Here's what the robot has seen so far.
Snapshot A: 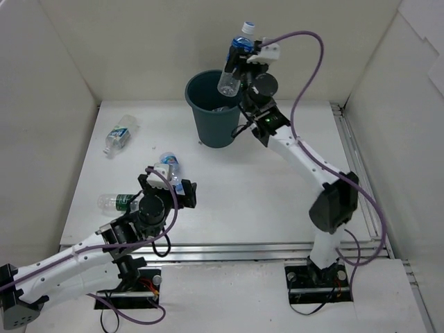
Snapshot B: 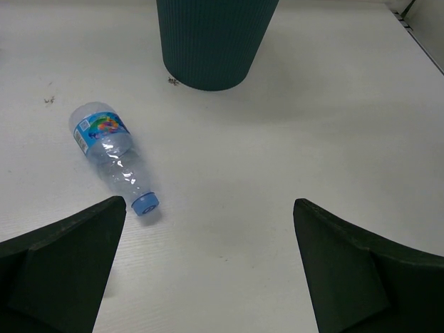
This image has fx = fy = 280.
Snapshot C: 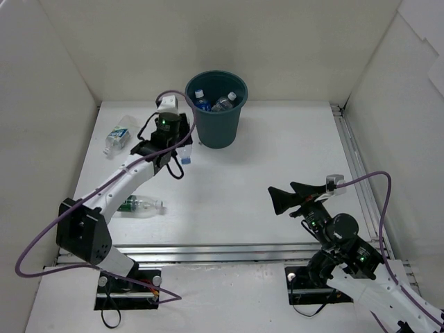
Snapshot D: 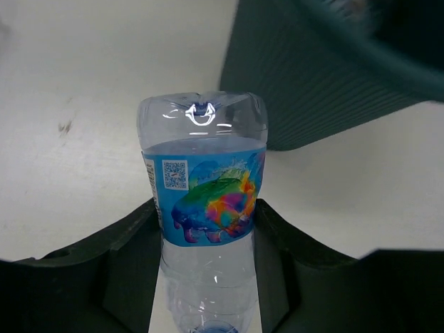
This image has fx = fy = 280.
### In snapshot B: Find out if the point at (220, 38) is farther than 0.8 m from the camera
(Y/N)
N

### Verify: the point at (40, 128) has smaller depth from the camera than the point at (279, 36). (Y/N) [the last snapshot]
N

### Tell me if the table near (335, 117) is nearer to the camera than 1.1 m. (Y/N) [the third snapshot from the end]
Y

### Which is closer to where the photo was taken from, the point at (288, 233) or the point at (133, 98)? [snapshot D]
The point at (288, 233) is closest.

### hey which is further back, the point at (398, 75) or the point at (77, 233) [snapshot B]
The more distant is the point at (398, 75).

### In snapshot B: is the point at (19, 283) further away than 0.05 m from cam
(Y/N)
Y

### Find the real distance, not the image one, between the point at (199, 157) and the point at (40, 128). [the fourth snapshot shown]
That's roughly 0.318 m.

